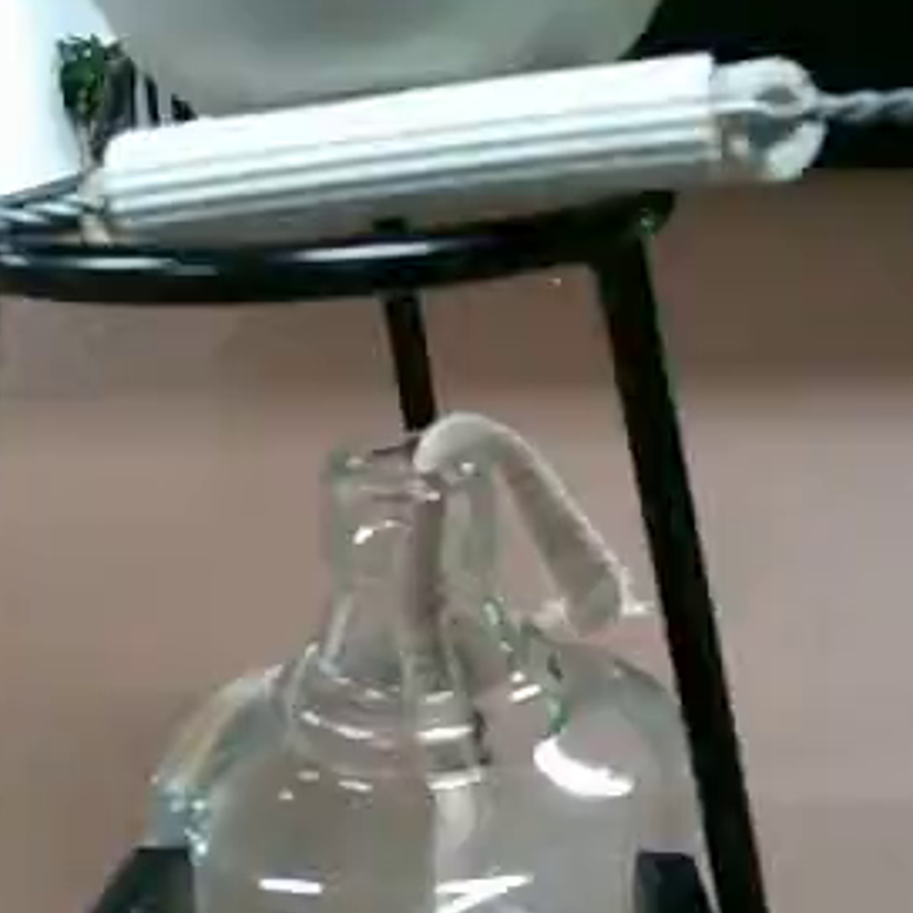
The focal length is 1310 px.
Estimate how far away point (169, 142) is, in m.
0.119
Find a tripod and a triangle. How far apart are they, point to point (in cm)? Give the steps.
Tripod: at (310, 263), depth ≈ 11.5 cm
Triangle: at (444, 149), depth ≈ 11.5 cm
Difference in the image plane ≈ 1.6 cm
Depth difference = 11.5 − 11.5 = 0.0 cm
Distance = √(difference in the image plane² + depth difference²) = √(1.6² + 0.0²) = 1.6 cm
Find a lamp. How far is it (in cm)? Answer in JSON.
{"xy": [411, 887], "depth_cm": 17.0}
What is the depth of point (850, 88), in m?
1.222
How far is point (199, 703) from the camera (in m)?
0.303
